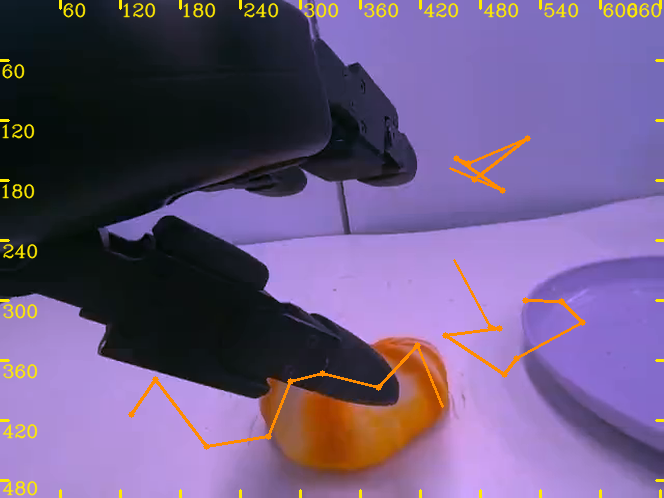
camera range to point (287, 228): 55.8 centimetres.
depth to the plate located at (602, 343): 25.8 centimetres.
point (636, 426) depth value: 17.9 centimetres.
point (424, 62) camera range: 44.3 centimetres.
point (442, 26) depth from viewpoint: 42.5 centimetres.
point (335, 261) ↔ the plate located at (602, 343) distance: 27.8 centimetres.
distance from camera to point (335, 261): 47.2 centimetres.
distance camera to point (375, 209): 52.9 centimetres.
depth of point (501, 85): 44.2 centimetres.
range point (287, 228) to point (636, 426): 44.2 centimetres.
